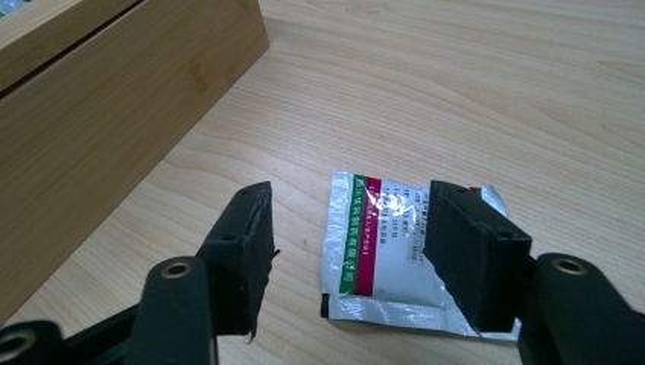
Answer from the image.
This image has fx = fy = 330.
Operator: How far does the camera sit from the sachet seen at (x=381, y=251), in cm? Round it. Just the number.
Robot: 14
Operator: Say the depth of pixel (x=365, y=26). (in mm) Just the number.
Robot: 255
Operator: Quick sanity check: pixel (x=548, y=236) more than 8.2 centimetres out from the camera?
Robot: Yes
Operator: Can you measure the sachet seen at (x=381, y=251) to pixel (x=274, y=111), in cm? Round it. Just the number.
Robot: 12
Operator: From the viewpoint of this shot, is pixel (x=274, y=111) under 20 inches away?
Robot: Yes
